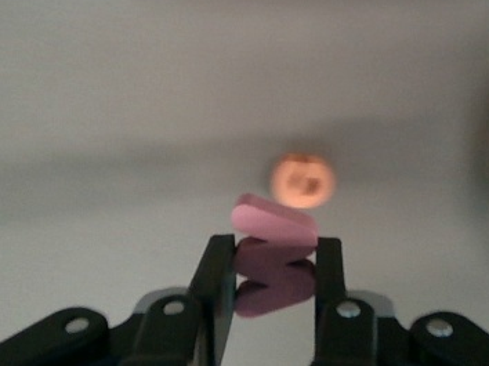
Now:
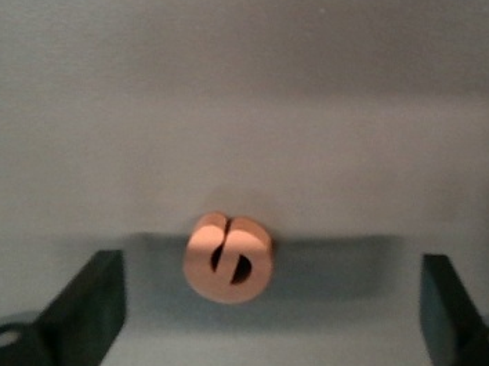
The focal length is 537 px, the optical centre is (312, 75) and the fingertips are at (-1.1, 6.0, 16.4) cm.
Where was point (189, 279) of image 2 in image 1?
[278, 194]
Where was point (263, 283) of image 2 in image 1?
[329, 191]
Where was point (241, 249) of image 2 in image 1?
[308, 174]
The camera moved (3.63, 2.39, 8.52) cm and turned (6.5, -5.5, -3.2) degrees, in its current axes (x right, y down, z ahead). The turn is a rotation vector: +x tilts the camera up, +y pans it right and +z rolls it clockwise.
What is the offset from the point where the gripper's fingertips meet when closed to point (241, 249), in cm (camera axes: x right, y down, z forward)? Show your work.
In image 1: (308, 174)
Lens distortion: small
Corrected for the turn = (308, 174) rotated by (-6.5, 5.5, 3.2) degrees = (353, 240)
Shift in x = 353 - 241 = 112 px
Pixels from centre = 353 - 312 = 41 px
Depth = (focal length · move right - pixels from centre · move ahead) / shift = (537 · 3.63 - 41 · 8.52) / 112 = (1949.31 - 349.32) / 112 = 1599.99 / 112 = 14.3 cm
Right of the camera = (x - centre x) · depth / focal length = (241 - 312) · 14.3 / 537 = -1.9 cm
Down from the camera = (y - centre y) · depth / focal length = (249 - 75) · 14.3 / 537 = 4.6 cm
From the fingertips = (right, down, depth) - fingertips = (-1.9, 4.6, 14.3) - (-1.1, 6.0, 16.4) = (-0.8, -1.4, -2.1) cm
Would closing now pinch that exact spot? maybe
